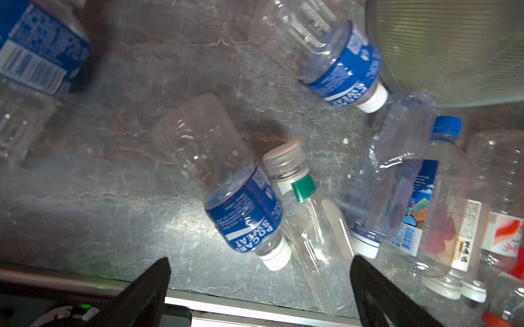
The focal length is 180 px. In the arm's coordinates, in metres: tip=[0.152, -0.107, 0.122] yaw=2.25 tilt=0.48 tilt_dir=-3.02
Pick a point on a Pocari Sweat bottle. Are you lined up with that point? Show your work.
Pocari Sweat bottle: at (243, 209)
Going straight down, the gripper lands at: (242, 225)
Error right in the picture ~ 0.001 m
Error up in the picture ~ 0.012 m
Picture right, in the arm's axes = (cos(yaw), sin(yaw)) = (cos(2.25), sin(2.25)) = (-0.628, 0.778)
Picture up, in the arm's axes = (-sin(yaw), cos(yaw)) = (-0.778, -0.628)
Move = error right * picture right + error up * picture up = 0.001 * (-0.628, 0.778) + 0.012 * (-0.778, -0.628) = (-0.010, -0.007) m
New position = tip + move = (0.152, -0.107) + (-0.010, -0.007) = (0.142, -0.114) m
Length of the move = sqrt((-0.010)**2 + (-0.007)**2) = 0.012 m
Lined up (within 0.02 m)? 0.012 < 0.02, so yes
